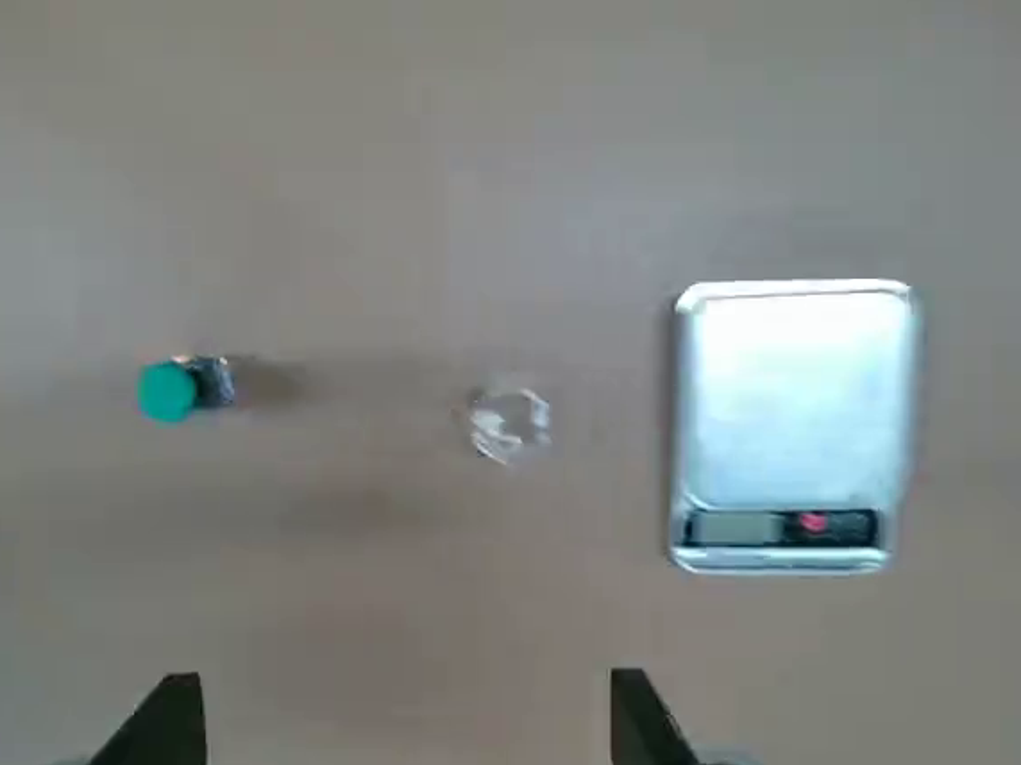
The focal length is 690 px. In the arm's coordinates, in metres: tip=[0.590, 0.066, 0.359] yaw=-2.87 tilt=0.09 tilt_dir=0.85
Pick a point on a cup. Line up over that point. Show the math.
Cup: pixel (506, 424)
Going straight down, the gripper lands at: (479, 426)
Offset right in the image ≈ 0.020 m
Offset up in the image ≈ 0.002 m
Image right, in the arm's axes = (cos(yaw), sin(yaw)) = (cos(-2.87), sin(-2.87)) = (-0.963, -0.268)
Image up, in the arm's axes = (-sin(yaw), cos(yaw)) = (0.268, -0.963)
Move = offset right × image right + offset up × image up = 0.020 × (-0.963, -0.268) + 0.002 × (0.268, -0.963) = (-0.019, -0.007) m
Goal = tip + move = (0.590, 0.066) + (-0.019, -0.007) = (0.571, 0.059) m
Distance to move = √((-0.019)² + (-0.007)²) = 0.02025 m
Lined up to begin with (within 0.02 m)? 0.02025 ≥ 0.02, so no
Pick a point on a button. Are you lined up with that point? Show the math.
Button: pixel (176, 392)
Going straight down, the gripper lands at: (479, 426)
Offset right in the image ≈ -0.188 m
Offset up in the image ≈ 0.034 m
Image right, in the arm's axes = (cos(yaw), sin(yaw)) = (cos(-2.87), sin(-2.87)) = (-0.963, -0.268)
Image up, in the arm's axes = (-sin(yaw), cos(yaw)) = (0.268, -0.963)
Move = offset right × image right + offset up × image up = -0.188 × (-0.963, -0.268) + 0.034 × (0.268, -0.963) = (0.190, 0.018) m
Goal = tip + move = (0.590, 0.066) + (0.190, 0.018) = (0.780, 0.084) m
Distance to move = √(0.190² + 0.018²) = 0.191 m
Lined up (within 0.02 m)? 0.191 ≥ 0.02, so no
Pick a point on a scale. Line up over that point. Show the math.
Scale: pixel (793, 424)
Going straight down, the gripper lands at: (479, 426)
Offset right in the image ≈ 0.211 m
Offset up in the image ≈ 0.007 m
Image right, in the arm's axes = (cos(yaw), sin(yaw)) = (cos(-2.87), sin(-2.87)) = (-0.963, -0.268)
Image up, in the arm's axes = (-sin(yaw), cos(yaw)) = (0.268, -0.963)
Move = offset right × image right + offset up × image up = 0.211 × (-0.963, -0.268) + 0.007 × (0.268, -0.963) = (-0.201, -0.063) m
Goal = tip + move = (0.590, 0.066) + (-0.201, -0.063) = (0.389, 0.003) m
Distance to move = √((-0.201)² + (-0.063)²) = 0.211 m
Lined up to begin with (within 0.02 m)? 0.211 ≥ 0.02, so no
